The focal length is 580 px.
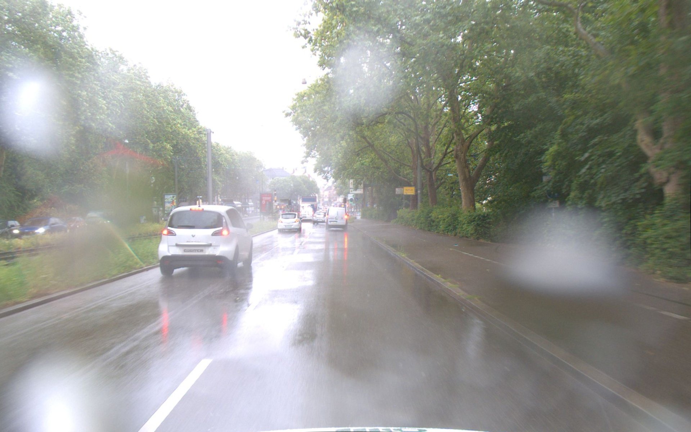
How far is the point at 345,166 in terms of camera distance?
6706 centimetres

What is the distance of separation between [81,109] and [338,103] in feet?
61.1

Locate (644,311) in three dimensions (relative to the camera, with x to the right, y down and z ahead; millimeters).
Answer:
(4076, 1319, 8089)

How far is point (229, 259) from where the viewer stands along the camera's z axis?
13.3 metres

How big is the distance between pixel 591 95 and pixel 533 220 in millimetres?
11227

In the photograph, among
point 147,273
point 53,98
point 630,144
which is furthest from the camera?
point 53,98

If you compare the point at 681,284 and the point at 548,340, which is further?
the point at 681,284

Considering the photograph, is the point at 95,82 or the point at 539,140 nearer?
the point at 539,140

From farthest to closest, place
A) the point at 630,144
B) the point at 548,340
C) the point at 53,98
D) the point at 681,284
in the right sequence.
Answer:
the point at 53,98
the point at 630,144
the point at 681,284
the point at 548,340

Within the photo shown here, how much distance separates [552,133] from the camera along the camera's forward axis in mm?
20437

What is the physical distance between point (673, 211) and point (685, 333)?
5.75 metres

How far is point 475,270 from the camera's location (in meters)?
14.4

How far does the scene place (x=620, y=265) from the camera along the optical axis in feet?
46.7

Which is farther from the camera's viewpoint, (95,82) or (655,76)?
(95,82)

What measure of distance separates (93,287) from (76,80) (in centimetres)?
3181

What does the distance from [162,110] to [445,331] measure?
237 feet

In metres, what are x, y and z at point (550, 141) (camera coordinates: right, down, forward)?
(6.94, -2.35, 20.26)

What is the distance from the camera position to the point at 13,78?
112 ft

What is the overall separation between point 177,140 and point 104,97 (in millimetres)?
28623

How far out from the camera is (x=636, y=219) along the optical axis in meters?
14.8

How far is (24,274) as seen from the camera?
388 inches

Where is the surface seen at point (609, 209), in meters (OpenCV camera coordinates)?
(7.22, -0.09, 16.28)

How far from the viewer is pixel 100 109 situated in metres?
48.1
